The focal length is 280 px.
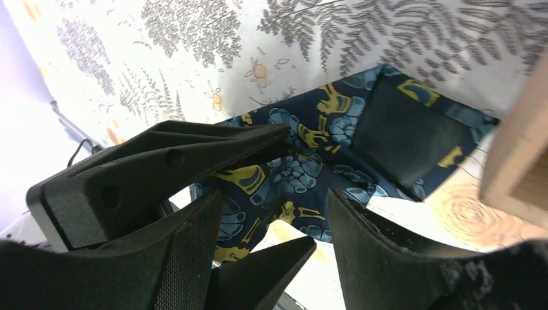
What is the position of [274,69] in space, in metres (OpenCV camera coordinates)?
(-0.001, -0.058, 0.183)

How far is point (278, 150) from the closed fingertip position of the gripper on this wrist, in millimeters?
42

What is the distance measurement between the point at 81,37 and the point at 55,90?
30.3 cm

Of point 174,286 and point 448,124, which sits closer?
point 174,286

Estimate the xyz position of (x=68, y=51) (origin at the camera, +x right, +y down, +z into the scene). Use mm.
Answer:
(-304, -157, 404)

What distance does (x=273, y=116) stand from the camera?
0.193m

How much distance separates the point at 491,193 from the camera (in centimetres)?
8.9

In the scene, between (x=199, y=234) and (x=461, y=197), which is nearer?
(x=199, y=234)

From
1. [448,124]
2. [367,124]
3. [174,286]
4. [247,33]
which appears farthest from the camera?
[247,33]

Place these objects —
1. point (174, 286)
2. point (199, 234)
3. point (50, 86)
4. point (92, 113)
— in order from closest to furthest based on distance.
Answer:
point (174, 286) < point (199, 234) < point (92, 113) < point (50, 86)

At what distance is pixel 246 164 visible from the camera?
173mm

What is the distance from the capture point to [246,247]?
0.598ft

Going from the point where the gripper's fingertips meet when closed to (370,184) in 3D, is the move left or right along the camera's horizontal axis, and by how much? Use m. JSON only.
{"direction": "right", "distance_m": 0.058}

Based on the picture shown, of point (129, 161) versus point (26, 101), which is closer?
point (129, 161)

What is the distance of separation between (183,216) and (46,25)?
1.605 feet

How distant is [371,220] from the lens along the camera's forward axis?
3.74 inches

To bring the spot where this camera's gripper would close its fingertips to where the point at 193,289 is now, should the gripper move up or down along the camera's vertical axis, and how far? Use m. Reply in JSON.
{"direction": "down", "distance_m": 0.027}

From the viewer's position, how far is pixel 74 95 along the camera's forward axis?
1.631 feet

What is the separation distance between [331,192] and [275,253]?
7.7cm

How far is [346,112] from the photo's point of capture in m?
0.158

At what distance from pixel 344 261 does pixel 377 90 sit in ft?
0.284

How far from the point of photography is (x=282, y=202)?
0.191 metres

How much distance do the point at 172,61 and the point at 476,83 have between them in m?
0.231

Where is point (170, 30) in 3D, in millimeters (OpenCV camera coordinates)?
(-89, -106, 231)

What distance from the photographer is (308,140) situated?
0.188 metres

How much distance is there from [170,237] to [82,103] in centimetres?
52.7

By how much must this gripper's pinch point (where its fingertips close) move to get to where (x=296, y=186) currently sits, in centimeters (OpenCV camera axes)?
(1.4, 0.0, 3.6)
